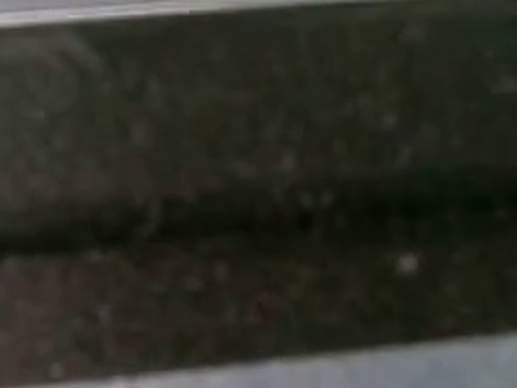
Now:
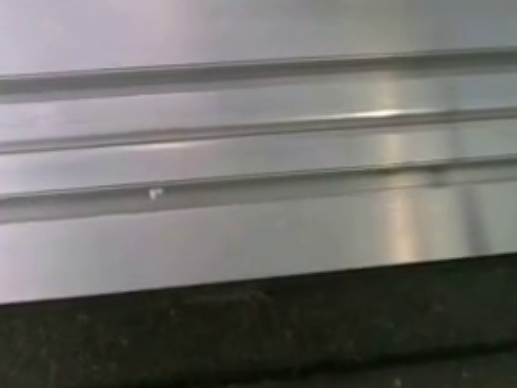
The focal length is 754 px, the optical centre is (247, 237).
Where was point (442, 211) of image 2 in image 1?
hidden
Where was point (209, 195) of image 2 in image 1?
hidden
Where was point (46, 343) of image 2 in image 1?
on the gripper
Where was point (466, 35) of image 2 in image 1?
out of view
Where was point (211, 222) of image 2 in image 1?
hidden
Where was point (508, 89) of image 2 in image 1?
out of view
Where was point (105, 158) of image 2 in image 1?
hidden
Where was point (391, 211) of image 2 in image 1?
hidden
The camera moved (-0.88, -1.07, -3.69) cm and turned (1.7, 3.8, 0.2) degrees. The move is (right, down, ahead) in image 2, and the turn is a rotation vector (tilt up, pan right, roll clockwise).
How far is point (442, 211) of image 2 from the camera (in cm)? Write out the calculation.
Same point in image 1: hidden, so can't triangulate
Depth by eye ≈ 26.3 cm
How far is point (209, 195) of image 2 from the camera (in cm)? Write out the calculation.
Same point in image 1: hidden, so can't triangulate
Depth by eye ≈ 25.4 cm
